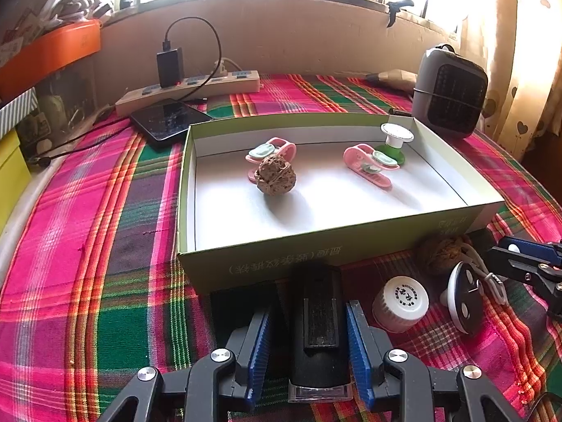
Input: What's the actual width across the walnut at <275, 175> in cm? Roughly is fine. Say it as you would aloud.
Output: three centimetres
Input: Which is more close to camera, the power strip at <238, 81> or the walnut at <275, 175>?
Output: the walnut
